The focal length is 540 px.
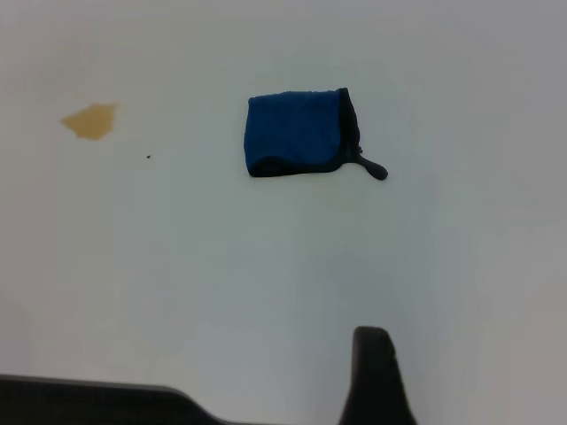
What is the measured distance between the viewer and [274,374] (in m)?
0.47

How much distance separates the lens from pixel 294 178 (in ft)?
1.89

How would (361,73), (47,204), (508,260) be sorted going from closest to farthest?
1. (508,260)
2. (47,204)
3. (361,73)

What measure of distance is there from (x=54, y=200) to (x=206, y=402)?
0.27 metres

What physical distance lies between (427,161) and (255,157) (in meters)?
0.18

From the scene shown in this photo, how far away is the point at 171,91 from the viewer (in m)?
0.65

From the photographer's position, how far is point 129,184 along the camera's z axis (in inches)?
22.86

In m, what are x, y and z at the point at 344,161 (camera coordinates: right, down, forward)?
(0.070, -0.060, 0.580)

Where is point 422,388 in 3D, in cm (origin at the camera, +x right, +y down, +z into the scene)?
(12.2, 14.6, 46.1)

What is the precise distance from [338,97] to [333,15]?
0.16 meters

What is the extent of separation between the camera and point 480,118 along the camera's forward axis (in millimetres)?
611

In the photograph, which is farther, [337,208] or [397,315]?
[337,208]

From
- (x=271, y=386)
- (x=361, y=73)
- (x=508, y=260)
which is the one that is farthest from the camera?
(x=361, y=73)

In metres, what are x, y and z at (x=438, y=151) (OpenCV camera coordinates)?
(0.174, -0.071, 0.588)

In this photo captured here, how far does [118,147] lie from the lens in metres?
0.61

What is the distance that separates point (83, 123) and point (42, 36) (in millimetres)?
169

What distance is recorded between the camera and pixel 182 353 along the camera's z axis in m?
0.48

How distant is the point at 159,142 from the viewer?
1.996 ft

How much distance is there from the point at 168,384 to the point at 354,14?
513 millimetres

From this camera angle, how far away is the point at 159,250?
53.9 centimetres

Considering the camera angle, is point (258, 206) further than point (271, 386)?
Yes

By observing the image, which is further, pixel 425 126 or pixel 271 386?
pixel 425 126

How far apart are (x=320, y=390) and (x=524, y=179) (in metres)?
0.31
